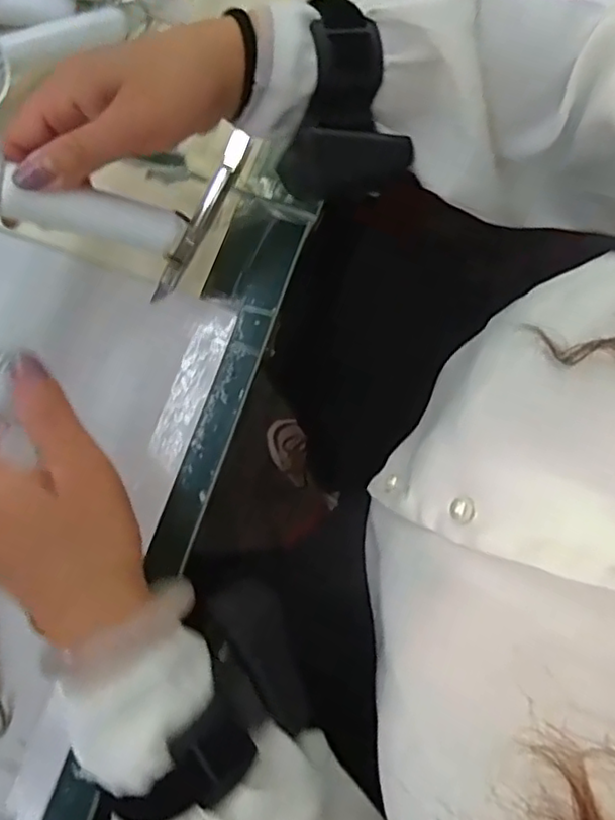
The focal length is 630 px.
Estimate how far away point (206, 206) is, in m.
0.42
